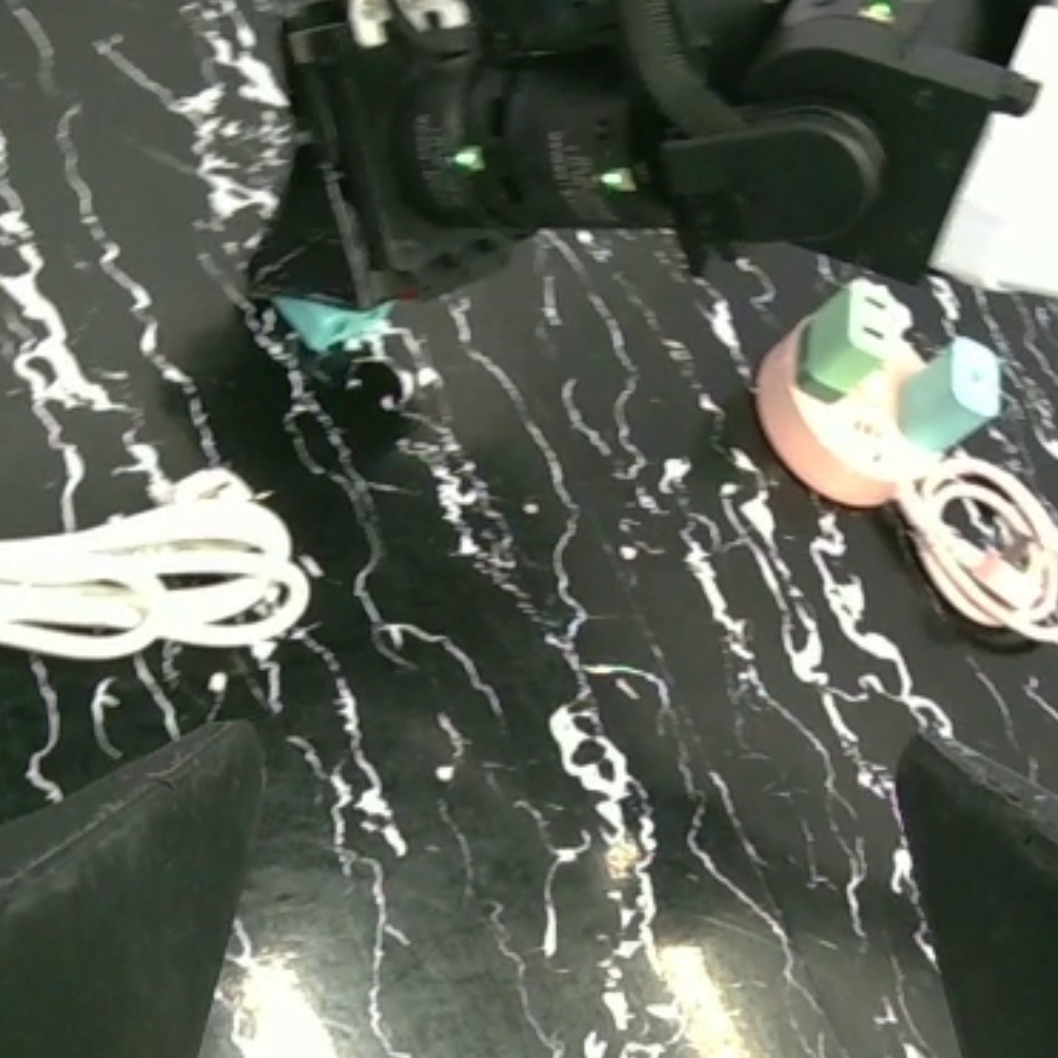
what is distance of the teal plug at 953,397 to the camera about 53.6 centimeters
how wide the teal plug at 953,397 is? about 3.8 centimeters
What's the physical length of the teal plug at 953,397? about 5.8 centimeters
